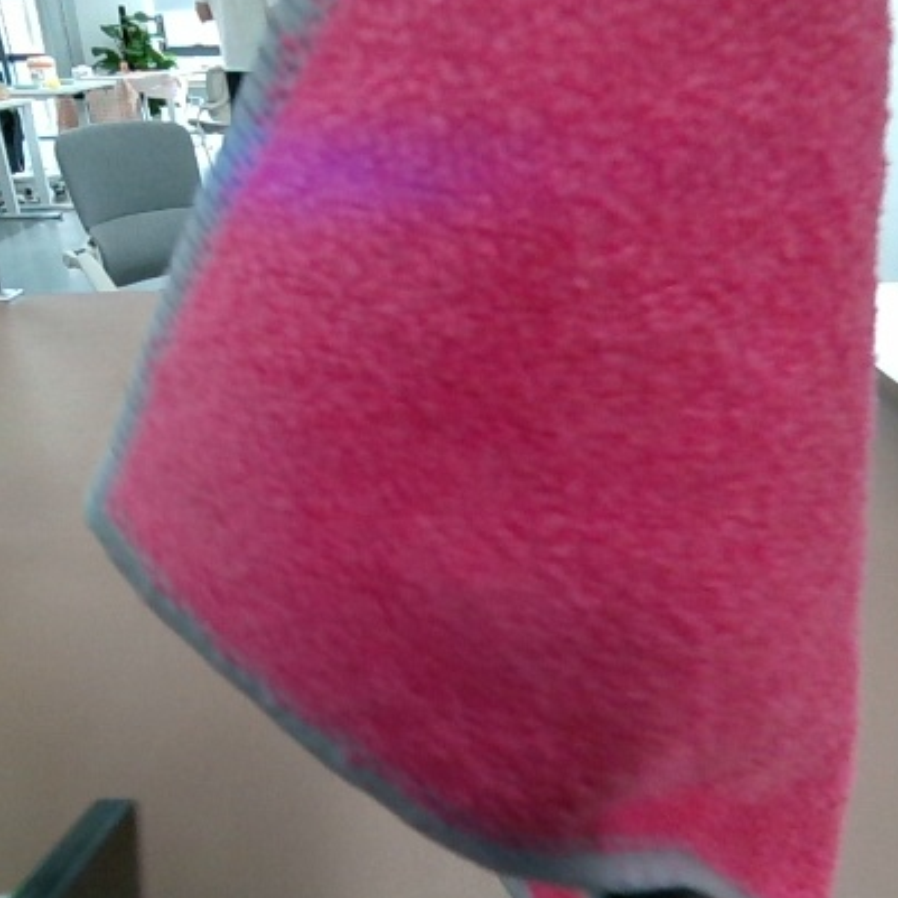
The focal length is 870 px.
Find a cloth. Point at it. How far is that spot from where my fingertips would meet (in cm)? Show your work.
Where the fingertips would meet: at (376, 829), depth: about 16.4 cm
Cloth: at (540, 419), depth: about 10.2 cm
Ahead = object depth - fingertip depth = 10.2 - 16.4 = -6.2 cm
Right of the fingertips: about 2.3 cm
Down from the fingertips: about -7.1 cm
Distance = sqrt(ahead^2 + right^2 + down^2) = sqrt((-6.2)^2 + 2.3^2 + (-7.1)^2) = 9.7 cm
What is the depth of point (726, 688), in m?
0.11
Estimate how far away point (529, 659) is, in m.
0.11
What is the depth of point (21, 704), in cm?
49.9
